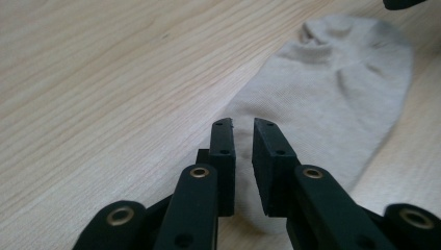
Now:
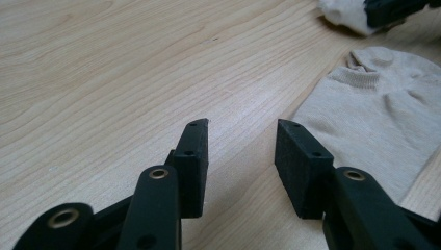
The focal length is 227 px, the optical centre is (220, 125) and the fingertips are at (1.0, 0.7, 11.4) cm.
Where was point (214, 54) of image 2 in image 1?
[162, 56]
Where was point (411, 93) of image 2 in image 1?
[369, 65]
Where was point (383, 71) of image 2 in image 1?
[339, 42]
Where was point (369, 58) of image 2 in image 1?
[324, 29]
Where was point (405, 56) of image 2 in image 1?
[365, 23]
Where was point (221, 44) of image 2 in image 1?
[171, 42]
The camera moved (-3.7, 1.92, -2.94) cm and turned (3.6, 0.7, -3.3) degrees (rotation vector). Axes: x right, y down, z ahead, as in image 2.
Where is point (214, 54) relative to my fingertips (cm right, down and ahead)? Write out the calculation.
Same point in image 1: (162, 56)
Lens distortion: small
Corrected for the turn = (162, 56) rotated by (-3.6, -0.7, 3.3) degrees = (164, 68)
Disparity in x = 164 − 214 = -50 px
Pixels from centre = 164 − 220 = -56 px
Depth = (focal length × move right − pixels from centre × move ahead) / disparity = (227 × (-3.7) − (-56) × (-2.94)) / (-50) = (-839.9 − 164.64) / (-50) = -1004.54 / (-50) = 20.1 cm
Right of the camera = (x − centre x) × depth / focal length = (214 − 220) × 20.1 / 227 = -0.5 cm
Down from the camera = (y − centre y) × depth / focal length = (54 − 125) × 20.1 / 227 = -6.3 cm
Offset = (right, down, depth) − fingertips = (-0.5, -6.3, 20.1) − (1.0, 0.7, 11.4) = (-1.5, -7.0, 8.7) cm
Between the fingers? no
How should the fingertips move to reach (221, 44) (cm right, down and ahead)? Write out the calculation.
Same point in image 1: (171, 42)
Lens distortion: small
Corrected for the turn = (171, 42) rotated by (-3.6, -0.7, 3.3) degrees = (174, 55)
Disparity in x = 174 − 221 = -47 px
Pixels from centre = 174 − 220 = -46 px
Depth = (focal length × move right − pixels from centre × move ahead) / disparity = (227 × (-3.7) − (-46) × (-2.94)) / (-47) = (-839.9 − 135.24) / (-47) = -975.14 / (-47) = 20.7 cm
Right of the camera = (x − centre x) × depth / focal length = (221 − 220) × 20.7 / 227 = 0.1 cm
Down from the camera = (y − centre y) × depth / focal length = (44 − 125) × 20.7 / 227 = -7.4 cm
Offset = (right, down, depth) − fingertips = (0.1, -7.4, 20.7) − (1.0, 0.7, 11.4) = (-0.9, -8.1, 9.3) cm
Between the fingers? no
